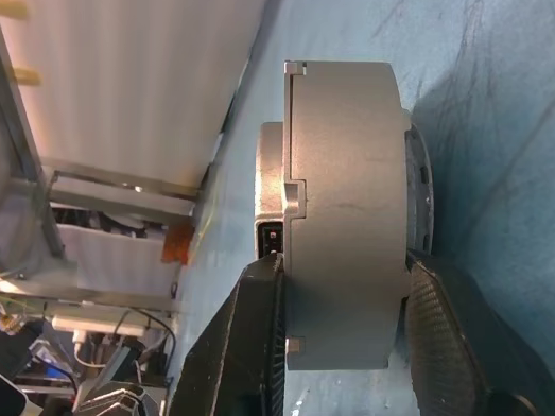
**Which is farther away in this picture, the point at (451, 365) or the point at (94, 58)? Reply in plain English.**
That's the point at (94, 58).

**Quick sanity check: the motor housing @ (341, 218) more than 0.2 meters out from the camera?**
no

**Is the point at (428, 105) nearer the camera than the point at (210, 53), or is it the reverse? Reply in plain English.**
The point at (428, 105) is closer.

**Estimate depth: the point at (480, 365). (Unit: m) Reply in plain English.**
I'd estimate 0.059 meters.

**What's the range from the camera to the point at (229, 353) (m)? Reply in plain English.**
Roughly 0.066 meters.

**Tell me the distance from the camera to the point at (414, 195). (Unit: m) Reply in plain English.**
It's 0.099 meters away.

